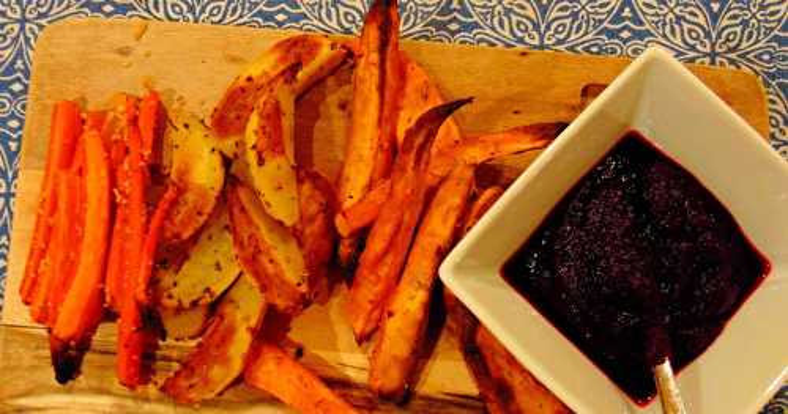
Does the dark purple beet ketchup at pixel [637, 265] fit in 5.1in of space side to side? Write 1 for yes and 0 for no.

1

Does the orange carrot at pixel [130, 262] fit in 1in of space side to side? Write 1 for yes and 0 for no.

1

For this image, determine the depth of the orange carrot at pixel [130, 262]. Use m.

Approx. 0.537m

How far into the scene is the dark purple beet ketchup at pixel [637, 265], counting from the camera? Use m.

Approx. 0.494m

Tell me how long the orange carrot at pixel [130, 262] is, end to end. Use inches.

Approx. 4.3in

